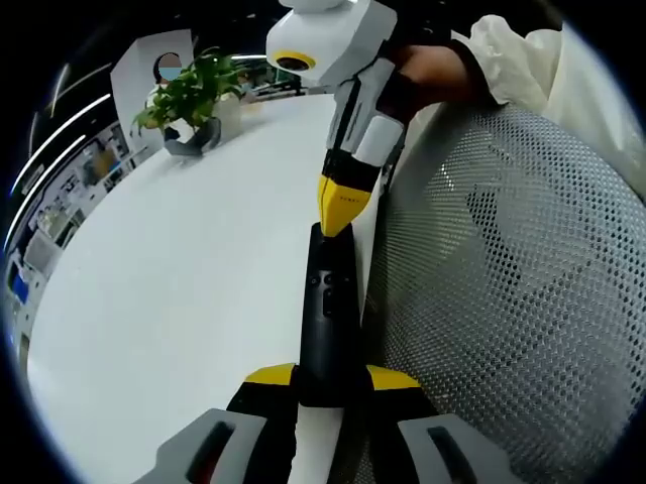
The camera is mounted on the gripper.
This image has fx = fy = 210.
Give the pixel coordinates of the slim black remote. (328, 303)
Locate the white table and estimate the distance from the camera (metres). (182, 272), 0.18 m
